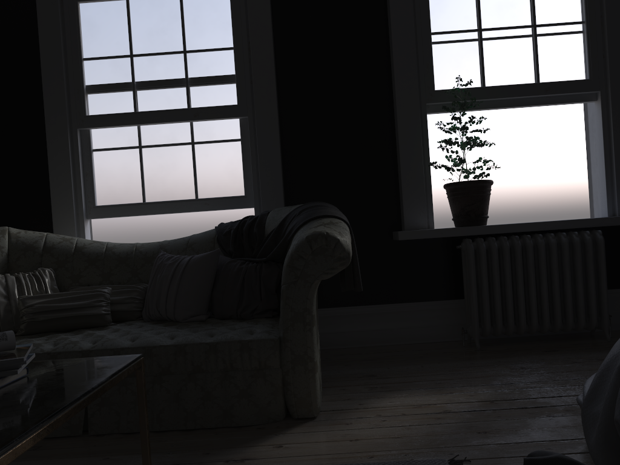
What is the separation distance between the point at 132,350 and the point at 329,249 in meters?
1.13

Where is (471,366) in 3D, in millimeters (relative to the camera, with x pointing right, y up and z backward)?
(1059, -806, -3523)

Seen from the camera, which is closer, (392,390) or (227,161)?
(392,390)

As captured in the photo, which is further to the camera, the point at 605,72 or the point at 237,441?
the point at 605,72

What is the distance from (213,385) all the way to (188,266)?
895mm

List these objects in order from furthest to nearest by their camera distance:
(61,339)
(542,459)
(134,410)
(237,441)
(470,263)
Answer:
(470,263)
(61,339)
(134,410)
(237,441)
(542,459)

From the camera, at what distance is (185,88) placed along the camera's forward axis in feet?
14.0

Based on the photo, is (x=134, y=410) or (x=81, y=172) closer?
(x=134, y=410)

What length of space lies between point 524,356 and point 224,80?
3041 mm

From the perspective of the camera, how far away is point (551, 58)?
4.23 meters

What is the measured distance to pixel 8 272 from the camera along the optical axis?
11.9ft

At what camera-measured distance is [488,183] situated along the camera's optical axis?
403 centimetres

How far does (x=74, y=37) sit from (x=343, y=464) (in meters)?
3.85

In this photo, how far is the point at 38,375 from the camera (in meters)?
1.58

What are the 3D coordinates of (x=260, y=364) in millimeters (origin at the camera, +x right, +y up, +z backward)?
(-249, -614, -2711)

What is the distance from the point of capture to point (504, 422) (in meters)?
2.49

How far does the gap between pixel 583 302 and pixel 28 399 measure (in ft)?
12.4

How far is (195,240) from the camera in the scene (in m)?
3.76

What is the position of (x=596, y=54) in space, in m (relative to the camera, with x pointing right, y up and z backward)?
(2.24, 1.48, -4.20)

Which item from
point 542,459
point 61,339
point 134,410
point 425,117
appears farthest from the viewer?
point 425,117

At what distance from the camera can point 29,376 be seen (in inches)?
62.1

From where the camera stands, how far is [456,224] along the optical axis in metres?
4.15

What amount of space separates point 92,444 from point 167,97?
8.98ft
